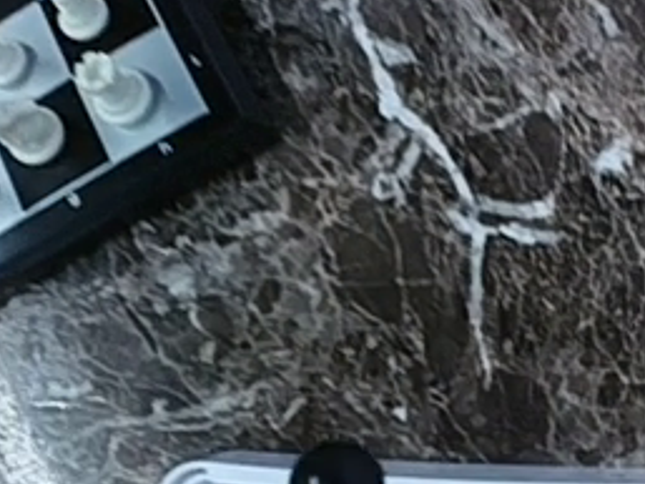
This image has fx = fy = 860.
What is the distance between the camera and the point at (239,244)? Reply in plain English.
In camera coordinates, the point at (239,244) has a depth of 25.9 centimetres.
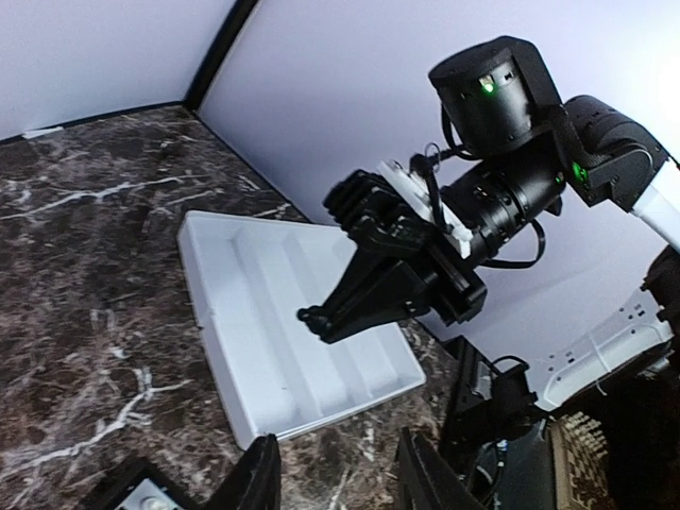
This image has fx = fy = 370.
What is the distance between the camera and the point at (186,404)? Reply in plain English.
In camera coordinates, the point at (186,404) has a depth of 30.7 centimetres.
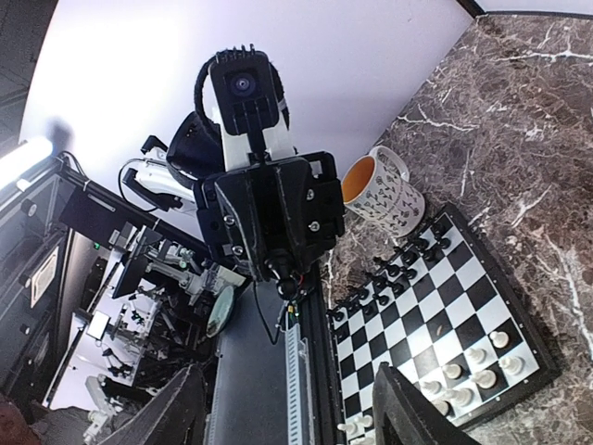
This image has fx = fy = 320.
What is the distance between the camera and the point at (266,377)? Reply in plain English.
In camera coordinates, the point at (266,377) has a depth of 63.0 centimetres.
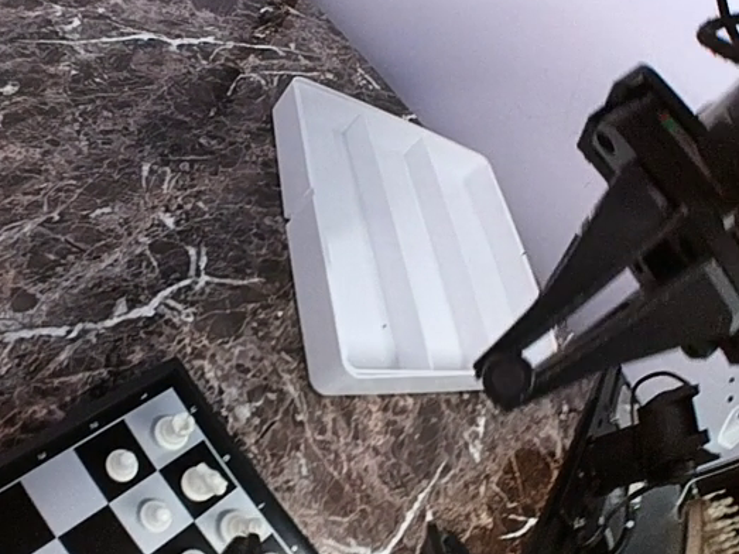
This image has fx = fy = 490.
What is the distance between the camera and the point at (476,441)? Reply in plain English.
In camera coordinates, the point at (476,441) has a depth of 38.6 centimetres.
